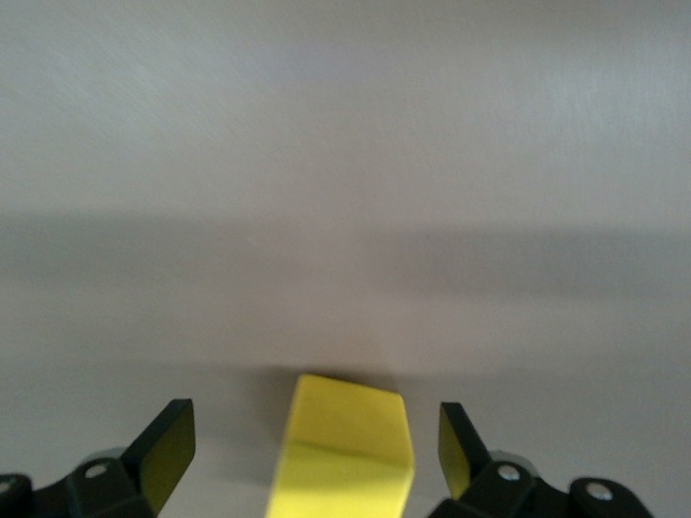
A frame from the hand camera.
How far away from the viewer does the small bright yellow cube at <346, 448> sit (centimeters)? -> 15.3 cm from the camera.
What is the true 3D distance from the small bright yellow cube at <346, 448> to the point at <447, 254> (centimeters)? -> roughly 8.9 cm
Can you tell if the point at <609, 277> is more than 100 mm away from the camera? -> yes
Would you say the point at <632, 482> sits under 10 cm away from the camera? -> no
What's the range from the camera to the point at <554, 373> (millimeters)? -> I'd say 194 mm.
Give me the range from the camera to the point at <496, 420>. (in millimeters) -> Roughly 201 mm.
